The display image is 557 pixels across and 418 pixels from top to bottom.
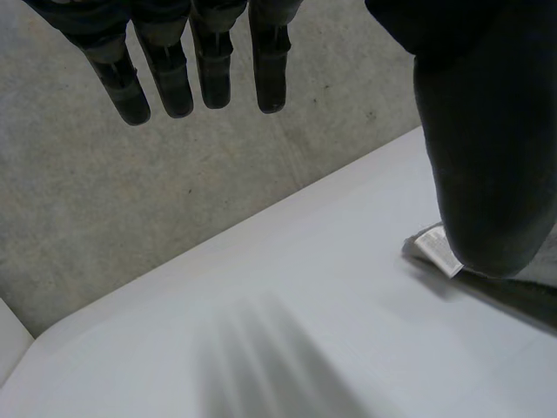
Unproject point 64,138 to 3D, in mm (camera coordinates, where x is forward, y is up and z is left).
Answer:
(569, 123, 360)

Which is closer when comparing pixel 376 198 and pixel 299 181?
pixel 376 198

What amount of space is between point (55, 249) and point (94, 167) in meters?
0.16

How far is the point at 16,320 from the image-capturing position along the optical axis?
56.9 centimetres

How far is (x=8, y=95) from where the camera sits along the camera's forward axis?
0.53m

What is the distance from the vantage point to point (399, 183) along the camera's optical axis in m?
0.51

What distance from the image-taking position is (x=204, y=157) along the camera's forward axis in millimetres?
649

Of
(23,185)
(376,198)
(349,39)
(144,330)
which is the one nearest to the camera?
(144,330)

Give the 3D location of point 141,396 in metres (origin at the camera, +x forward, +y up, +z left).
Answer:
(0.307, -0.167, 0.125)

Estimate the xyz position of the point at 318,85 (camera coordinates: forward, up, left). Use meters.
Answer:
(0.701, 0.259, -0.080)

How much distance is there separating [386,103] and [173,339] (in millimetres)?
652

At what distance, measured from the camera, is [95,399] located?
1.098ft

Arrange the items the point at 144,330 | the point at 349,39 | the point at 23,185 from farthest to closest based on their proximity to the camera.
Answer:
1. the point at 349,39
2. the point at 23,185
3. the point at 144,330

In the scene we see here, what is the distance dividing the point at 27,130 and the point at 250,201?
39.5 cm

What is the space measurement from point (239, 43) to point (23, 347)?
0.64 m

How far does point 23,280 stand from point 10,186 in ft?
0.53

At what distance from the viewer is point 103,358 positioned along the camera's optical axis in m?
0.39

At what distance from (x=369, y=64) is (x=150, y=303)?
2.078 feet

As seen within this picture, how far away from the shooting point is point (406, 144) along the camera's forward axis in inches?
27.15

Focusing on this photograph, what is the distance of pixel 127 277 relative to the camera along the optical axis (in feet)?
2.09

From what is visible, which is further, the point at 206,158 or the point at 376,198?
the point at 206,158

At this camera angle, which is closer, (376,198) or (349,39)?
(376,198)

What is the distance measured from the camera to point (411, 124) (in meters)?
0.79
